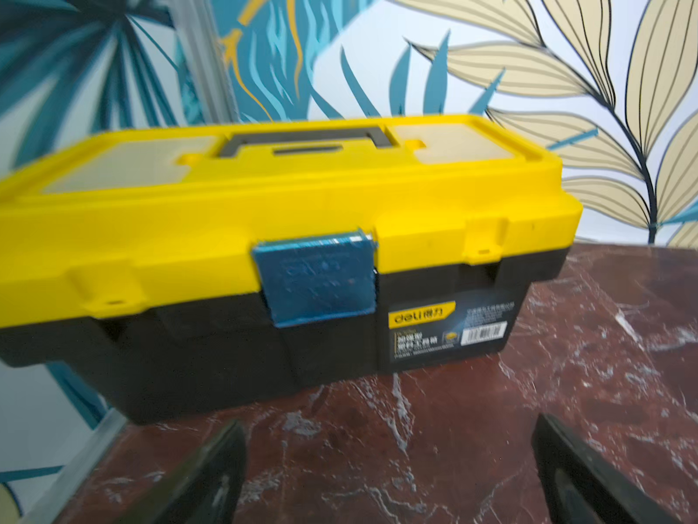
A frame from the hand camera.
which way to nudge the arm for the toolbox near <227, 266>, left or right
left
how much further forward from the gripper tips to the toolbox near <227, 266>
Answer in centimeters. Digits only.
7.5
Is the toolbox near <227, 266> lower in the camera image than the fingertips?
no
